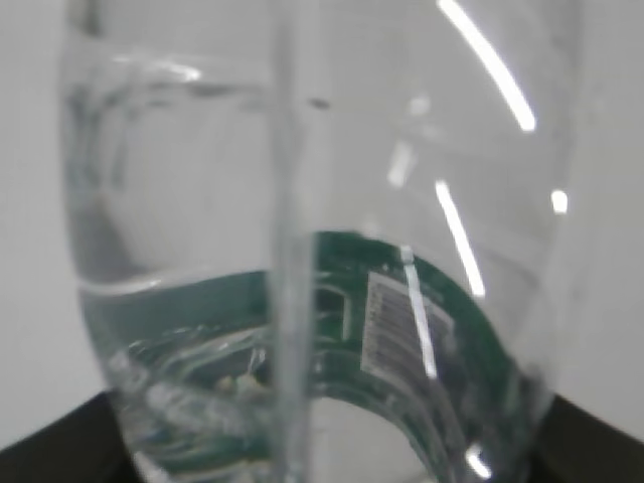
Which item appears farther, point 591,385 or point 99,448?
point 591,385

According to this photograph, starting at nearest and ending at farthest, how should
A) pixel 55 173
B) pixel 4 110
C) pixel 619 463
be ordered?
pixel 619 463 → pixel 4 110 → pixel 55 173

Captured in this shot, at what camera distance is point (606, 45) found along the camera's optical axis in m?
0.34

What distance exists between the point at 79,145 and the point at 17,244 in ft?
0.23

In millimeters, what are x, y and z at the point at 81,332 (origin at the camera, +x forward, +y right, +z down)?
(344, -168, 75)

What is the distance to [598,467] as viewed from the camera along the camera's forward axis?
0.197ft

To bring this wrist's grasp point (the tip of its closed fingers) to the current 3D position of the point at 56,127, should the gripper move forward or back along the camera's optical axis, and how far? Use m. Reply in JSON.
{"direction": "forward", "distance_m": 0.184}

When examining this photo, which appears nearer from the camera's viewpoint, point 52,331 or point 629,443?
point 629,443

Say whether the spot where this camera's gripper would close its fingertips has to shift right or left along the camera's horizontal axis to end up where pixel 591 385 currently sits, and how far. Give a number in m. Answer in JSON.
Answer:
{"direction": "right", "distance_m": 0.176}

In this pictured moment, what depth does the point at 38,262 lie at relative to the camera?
0.963ft

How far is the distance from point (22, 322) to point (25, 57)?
148mm

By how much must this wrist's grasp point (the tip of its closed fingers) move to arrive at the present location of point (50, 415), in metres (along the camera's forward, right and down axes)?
(0.186, -0.168, 0.093)

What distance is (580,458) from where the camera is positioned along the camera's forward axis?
2.46 inches

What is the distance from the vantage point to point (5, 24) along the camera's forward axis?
259mm

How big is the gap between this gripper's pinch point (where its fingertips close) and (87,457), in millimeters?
65

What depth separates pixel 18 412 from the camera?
0.904 ft

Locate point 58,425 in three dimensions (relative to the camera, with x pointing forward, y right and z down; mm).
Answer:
(72, -38, 29)

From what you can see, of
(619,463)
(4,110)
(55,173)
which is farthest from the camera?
(55,173)

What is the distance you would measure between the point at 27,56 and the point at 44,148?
52mm

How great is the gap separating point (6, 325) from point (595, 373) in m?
0.35

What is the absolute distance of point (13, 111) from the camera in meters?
0.27

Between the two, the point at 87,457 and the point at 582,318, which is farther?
the point at 582,318

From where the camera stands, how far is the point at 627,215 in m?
0.33

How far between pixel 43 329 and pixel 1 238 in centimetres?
6.9

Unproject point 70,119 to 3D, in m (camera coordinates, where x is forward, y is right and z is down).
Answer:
(0.304, -0.155, -0.064)

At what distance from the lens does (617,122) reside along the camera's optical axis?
0.34m
